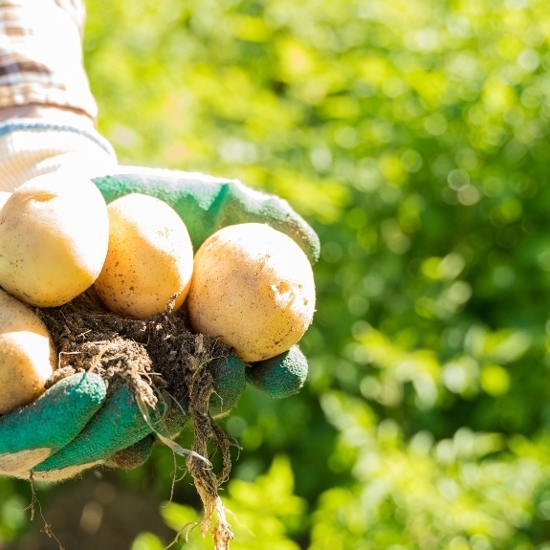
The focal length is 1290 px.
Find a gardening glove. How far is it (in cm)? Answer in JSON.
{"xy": [202, 220], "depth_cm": 78.4}
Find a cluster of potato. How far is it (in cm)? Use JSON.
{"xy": [119, 270], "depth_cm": 74.1}
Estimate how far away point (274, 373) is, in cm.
71.5
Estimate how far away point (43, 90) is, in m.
0.824
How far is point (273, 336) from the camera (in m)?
0.716
